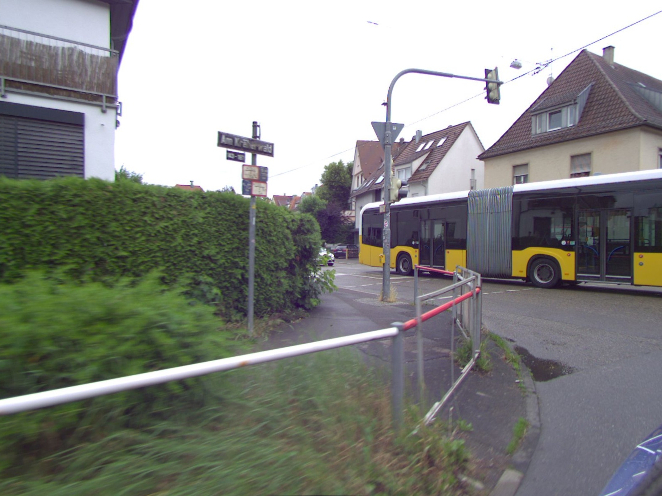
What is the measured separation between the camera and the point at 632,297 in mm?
10617

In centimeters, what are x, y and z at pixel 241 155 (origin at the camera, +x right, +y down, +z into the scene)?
(-121, -120, 550)

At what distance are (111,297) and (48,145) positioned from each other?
5021mm

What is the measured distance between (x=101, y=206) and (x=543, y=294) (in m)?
10.6

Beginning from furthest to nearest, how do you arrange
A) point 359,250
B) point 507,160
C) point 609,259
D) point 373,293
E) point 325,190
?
point 325,190
point 507,160
point 359,250
point 609,259
point 373,293

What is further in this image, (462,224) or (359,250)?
(359,250)

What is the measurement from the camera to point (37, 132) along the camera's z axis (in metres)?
7.82

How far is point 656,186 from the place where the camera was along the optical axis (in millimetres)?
11013

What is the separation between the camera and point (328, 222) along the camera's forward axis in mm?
52006

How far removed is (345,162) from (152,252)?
62.4 meters

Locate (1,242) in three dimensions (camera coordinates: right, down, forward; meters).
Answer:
(-3.35, -0.05, 4.09)

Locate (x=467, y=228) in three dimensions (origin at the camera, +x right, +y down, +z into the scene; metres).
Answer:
(5.05, -0.68, 15.34)

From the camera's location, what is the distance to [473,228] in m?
15.2

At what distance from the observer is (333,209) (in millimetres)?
50864

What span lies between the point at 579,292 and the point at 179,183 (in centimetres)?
1122

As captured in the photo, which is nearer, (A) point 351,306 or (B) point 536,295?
(A) point 351,306

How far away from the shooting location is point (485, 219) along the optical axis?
15.0 meters

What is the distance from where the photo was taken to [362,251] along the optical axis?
67.9ft

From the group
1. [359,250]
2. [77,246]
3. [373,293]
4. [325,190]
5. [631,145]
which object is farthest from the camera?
[325,190]

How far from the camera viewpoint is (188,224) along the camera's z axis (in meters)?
5.39

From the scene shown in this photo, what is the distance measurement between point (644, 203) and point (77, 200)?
1312 centimetres

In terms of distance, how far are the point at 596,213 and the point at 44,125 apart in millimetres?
15374

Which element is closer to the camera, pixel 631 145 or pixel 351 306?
pixel 351 306
